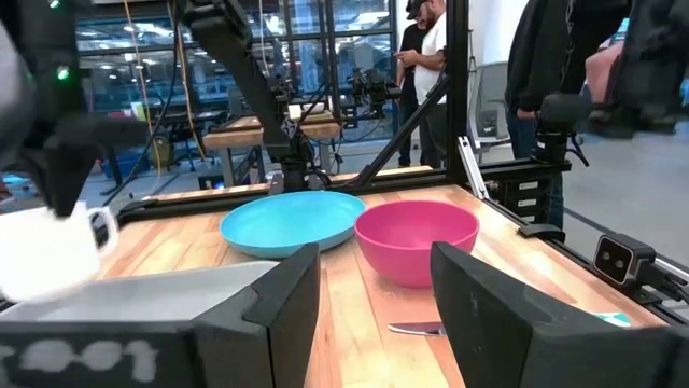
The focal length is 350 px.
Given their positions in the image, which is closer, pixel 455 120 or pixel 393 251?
pixel 393 251

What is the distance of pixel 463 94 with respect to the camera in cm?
76.8

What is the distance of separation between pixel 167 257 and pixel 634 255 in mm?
637

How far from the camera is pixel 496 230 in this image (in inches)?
22.59

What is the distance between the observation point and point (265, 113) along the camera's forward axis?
62.1 centimetres

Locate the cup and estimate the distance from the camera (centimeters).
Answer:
(48, 250), 35.0 centimeters

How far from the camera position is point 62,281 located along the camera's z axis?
1.182ft

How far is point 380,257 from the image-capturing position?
1.325 feet

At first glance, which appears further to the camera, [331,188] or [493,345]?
[331,188]

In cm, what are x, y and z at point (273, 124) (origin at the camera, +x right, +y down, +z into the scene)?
(-13.5, -13.4, 64.1)

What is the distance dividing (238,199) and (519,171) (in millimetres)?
669

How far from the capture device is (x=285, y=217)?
2.184 ft

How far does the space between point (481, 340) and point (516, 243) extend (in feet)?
1.661

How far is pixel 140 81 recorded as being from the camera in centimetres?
353.9

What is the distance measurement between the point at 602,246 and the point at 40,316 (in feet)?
2.197

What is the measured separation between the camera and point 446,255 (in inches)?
3.68

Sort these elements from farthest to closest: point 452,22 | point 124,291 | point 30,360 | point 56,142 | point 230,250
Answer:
point 452,22, point 230,250, point 124,291, point 56,142, point 30,360

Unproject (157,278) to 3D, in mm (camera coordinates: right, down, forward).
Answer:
(-248, 106, 452)
